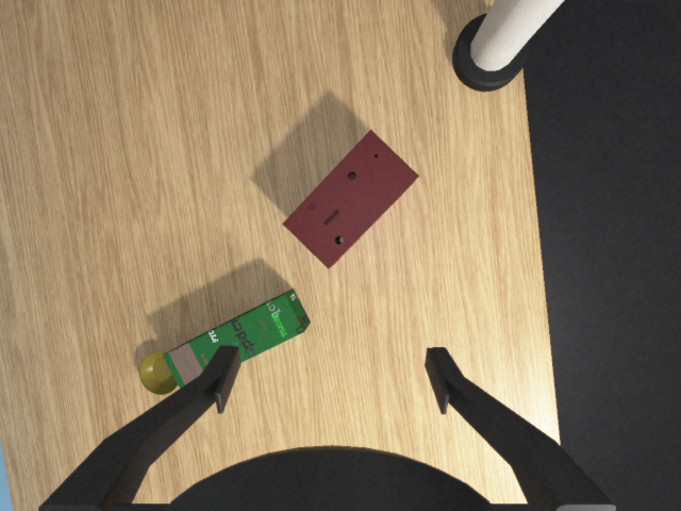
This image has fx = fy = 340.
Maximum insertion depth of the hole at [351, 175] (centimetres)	1.8
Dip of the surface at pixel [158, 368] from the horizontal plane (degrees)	2
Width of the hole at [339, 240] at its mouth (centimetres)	1.0
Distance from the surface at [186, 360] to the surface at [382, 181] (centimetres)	34.0
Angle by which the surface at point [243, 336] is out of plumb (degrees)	90
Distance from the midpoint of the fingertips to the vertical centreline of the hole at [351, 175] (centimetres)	11.9
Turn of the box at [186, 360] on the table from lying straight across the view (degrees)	27
